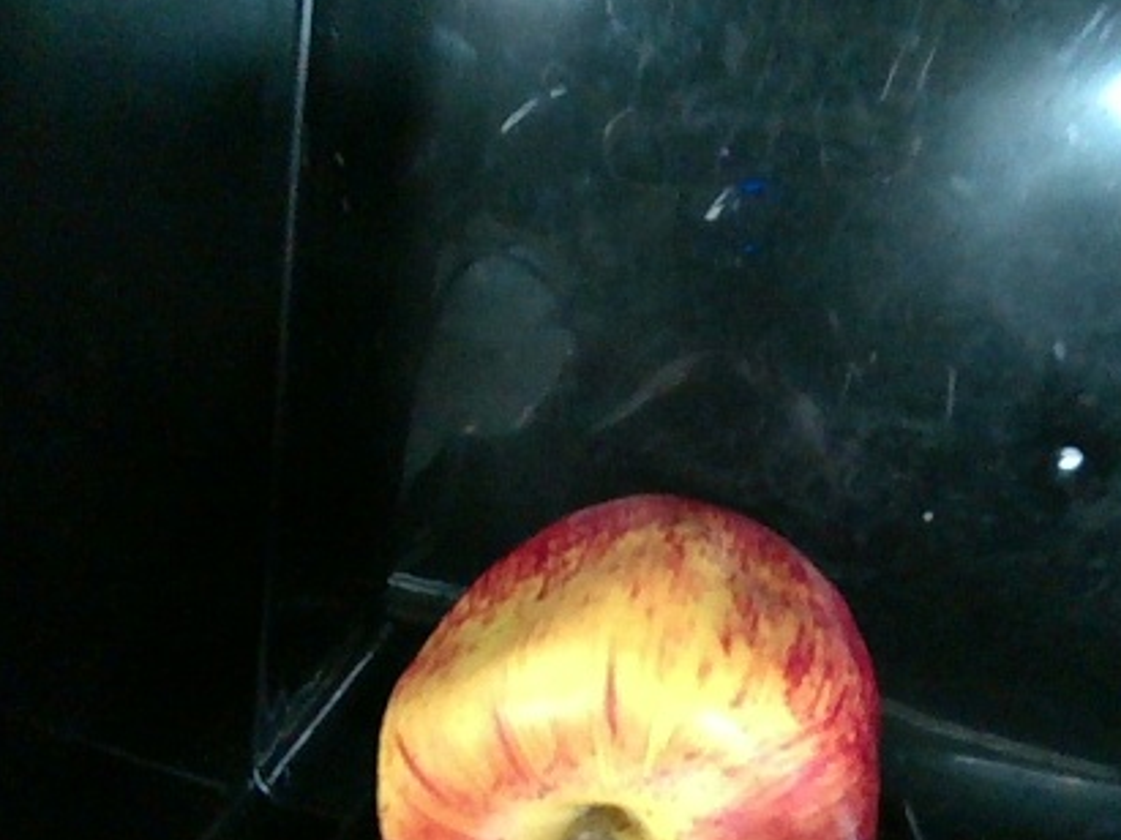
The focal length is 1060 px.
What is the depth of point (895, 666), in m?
0.210
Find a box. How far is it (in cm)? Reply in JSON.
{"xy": [339, 364], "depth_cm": 20.2}
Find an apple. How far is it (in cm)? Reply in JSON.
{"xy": [628, 786], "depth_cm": 12.2}
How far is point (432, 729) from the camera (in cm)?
12.7
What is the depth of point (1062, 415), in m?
0.193
